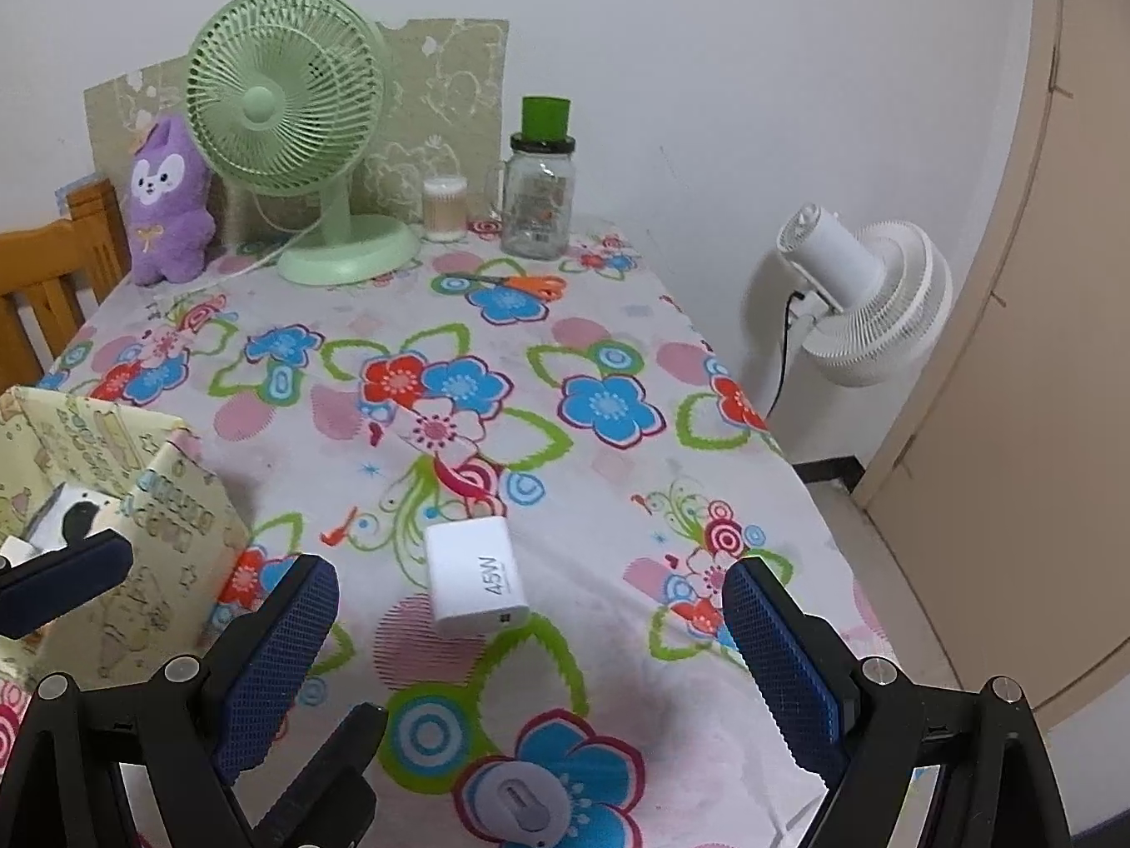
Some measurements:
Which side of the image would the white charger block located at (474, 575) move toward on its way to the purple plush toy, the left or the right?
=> left
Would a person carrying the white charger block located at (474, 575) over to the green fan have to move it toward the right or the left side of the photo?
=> left
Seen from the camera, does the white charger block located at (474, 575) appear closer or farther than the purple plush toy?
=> closer
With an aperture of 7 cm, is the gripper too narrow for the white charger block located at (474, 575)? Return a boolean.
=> false
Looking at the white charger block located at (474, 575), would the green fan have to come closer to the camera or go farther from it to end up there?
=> closer
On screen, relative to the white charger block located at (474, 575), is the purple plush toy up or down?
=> up
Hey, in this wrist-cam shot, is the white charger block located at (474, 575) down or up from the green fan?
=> down
